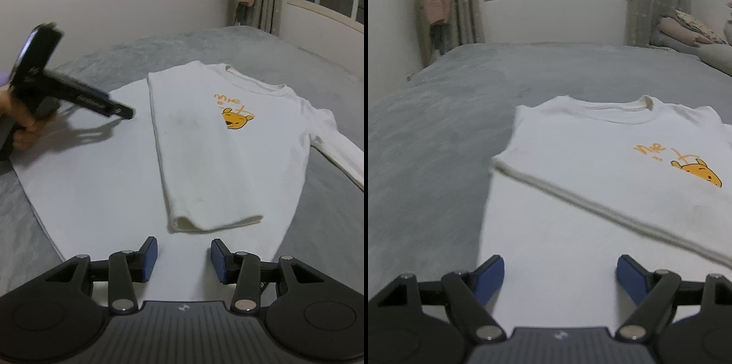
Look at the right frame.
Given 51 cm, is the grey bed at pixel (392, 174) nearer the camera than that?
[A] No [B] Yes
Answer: [B]
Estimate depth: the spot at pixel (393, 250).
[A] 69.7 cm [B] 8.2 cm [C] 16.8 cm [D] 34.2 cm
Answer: [C]
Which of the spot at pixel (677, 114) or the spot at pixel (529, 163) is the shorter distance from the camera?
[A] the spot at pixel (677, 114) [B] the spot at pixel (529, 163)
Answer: [B]
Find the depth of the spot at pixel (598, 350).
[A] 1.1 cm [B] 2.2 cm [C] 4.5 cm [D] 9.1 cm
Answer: [C]
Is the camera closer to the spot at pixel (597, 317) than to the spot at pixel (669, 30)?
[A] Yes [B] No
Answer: [A]
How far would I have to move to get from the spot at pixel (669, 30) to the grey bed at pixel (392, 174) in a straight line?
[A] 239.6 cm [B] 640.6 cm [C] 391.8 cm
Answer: [A]
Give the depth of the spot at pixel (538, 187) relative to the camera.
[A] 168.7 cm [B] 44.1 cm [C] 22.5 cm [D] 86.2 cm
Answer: [C]
